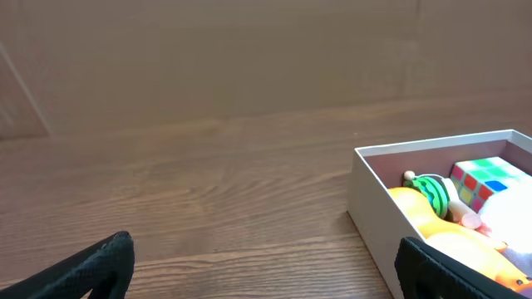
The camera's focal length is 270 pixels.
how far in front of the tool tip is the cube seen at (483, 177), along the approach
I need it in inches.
7 in along the approach axis.

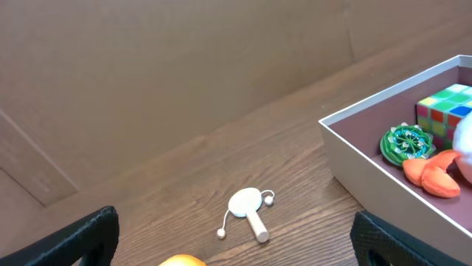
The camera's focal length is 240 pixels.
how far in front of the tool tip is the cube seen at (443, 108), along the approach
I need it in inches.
7 in along the approach axis.

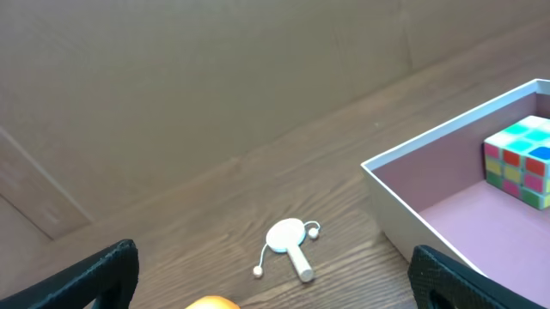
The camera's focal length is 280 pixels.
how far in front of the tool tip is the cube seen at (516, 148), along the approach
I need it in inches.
6 in along the approach axis.

